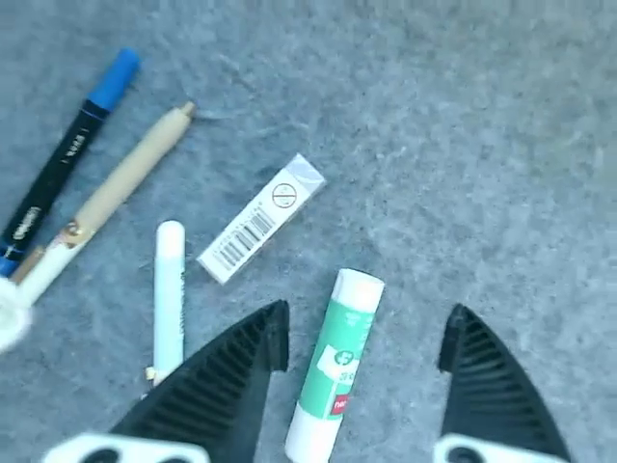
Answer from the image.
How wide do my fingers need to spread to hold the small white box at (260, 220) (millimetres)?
~16 millimetres
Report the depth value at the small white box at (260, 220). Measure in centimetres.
~17.5 centimetres
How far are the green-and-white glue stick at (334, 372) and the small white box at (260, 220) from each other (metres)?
~0.068 metres
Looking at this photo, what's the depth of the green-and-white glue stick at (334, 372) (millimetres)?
~175 millimetres
